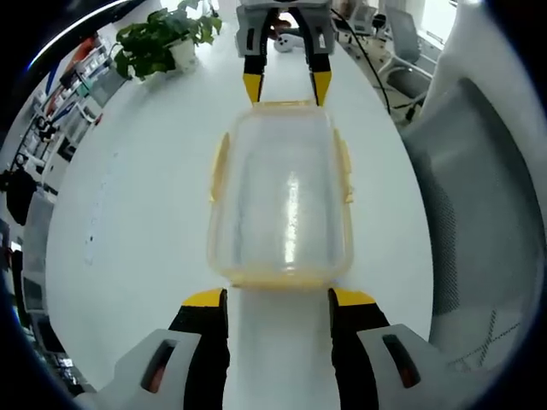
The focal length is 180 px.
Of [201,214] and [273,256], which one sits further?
[201,214]

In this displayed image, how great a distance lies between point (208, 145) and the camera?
0.258 m

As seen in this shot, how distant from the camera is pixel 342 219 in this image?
0.196 m

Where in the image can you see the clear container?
[282, 205]

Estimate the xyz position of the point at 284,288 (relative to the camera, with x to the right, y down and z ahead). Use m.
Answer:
(0.006, 0.086, 0.176)

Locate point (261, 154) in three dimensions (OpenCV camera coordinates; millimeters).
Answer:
(-23, -69, 235)

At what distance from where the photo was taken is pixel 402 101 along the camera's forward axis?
4.225ft

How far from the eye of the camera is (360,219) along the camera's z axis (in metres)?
0.196

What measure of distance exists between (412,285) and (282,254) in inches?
6.52

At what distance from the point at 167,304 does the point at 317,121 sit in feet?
1.087

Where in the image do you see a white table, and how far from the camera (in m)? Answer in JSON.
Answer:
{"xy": [128, 222], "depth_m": 0.220}

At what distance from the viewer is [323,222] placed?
196 mm

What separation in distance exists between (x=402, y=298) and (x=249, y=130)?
0.309m

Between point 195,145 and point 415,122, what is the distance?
368 millimetres

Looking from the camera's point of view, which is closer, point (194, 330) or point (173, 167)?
point (194, 330)

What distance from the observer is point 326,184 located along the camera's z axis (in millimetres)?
212

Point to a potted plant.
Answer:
[162,38]

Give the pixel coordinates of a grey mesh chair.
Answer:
(479, 231)

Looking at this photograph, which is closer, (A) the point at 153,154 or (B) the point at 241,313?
(B) the point at 241,313

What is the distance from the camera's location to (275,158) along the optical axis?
23.1cm

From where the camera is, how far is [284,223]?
0.652 feet
